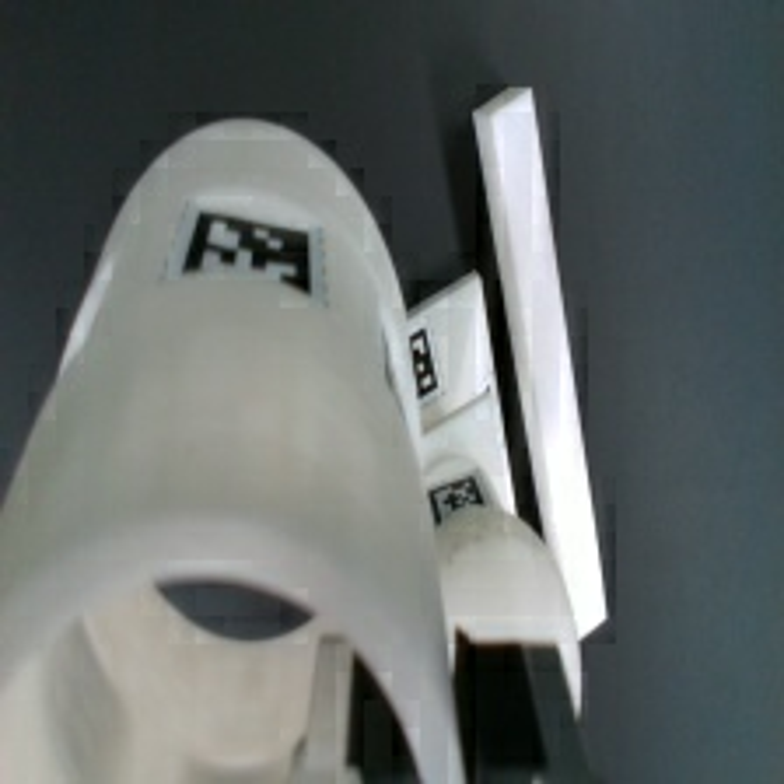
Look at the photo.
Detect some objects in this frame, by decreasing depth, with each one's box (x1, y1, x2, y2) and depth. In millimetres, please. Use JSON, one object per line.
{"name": "long white bar", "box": [472, 88, 606, 637], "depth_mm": 255}
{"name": "small white curved part", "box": [438, 508, 581, 714], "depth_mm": 174}

